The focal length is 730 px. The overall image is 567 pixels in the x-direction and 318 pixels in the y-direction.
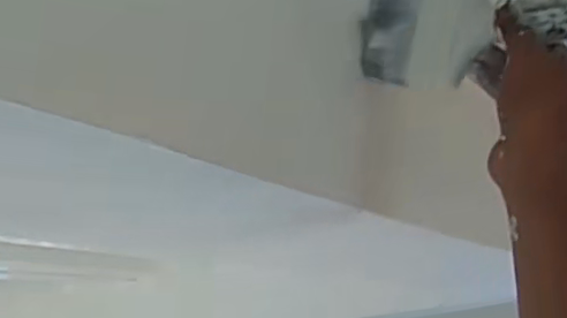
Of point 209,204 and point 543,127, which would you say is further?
point 209,204

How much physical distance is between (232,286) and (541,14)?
1.342 metres

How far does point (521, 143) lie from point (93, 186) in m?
1.396

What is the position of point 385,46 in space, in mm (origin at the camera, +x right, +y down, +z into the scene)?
(78, -86, 557)

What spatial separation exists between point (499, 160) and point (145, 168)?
1354 mm

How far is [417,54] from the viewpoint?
0.541 m

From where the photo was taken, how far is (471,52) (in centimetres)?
51.6

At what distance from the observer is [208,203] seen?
1.753 m

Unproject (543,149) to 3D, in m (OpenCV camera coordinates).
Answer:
(0.156, -0.006, 0.425)

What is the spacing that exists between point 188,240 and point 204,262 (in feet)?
0.212

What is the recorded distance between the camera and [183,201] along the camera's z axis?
5.747 ft

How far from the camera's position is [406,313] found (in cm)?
147.2

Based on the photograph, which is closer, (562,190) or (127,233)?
(562,190)

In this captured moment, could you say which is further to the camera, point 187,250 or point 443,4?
point 187,250

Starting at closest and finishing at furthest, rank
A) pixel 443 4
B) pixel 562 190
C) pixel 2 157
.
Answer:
pixel 562 190, pixel 443 4, pixel 2 157

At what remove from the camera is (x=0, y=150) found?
1619 mm

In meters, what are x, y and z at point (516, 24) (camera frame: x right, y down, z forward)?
(0.156, -0.090, 0.480)

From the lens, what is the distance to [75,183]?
169.2 centimetres

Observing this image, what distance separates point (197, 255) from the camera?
1747 millimetres

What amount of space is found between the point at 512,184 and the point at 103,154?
4.501 feet

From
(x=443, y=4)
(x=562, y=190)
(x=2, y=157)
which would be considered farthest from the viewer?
(x=2, y=157)

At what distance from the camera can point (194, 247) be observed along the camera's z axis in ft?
5.739

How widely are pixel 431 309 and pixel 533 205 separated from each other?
3.424 feet
